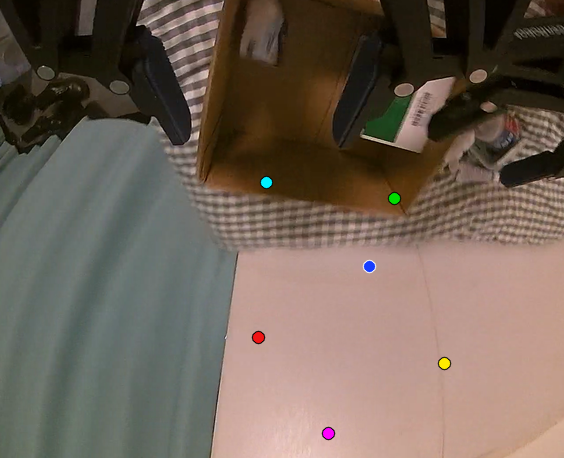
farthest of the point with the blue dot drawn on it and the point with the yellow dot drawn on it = the point with the blue dot drawn on it
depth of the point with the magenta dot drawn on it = 0.267m
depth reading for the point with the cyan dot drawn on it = 0.245m
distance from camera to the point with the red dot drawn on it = 0.353m
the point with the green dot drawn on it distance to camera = 0.268m
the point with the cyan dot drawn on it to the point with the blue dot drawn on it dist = 0.247m
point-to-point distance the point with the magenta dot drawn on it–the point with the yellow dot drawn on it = 0.188m
